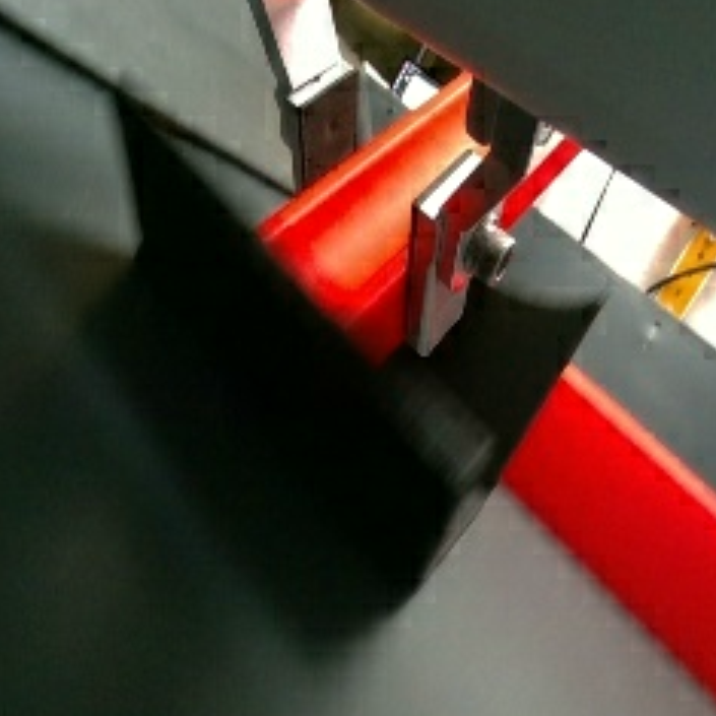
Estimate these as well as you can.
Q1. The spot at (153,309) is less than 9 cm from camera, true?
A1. No

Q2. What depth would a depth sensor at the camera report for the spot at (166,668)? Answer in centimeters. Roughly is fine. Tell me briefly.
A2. Around 7 cm.

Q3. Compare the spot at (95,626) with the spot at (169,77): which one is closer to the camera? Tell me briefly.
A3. That would be the spot at (95,626).

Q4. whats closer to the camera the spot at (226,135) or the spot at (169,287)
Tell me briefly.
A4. The nearer one is the spot at (169,287).

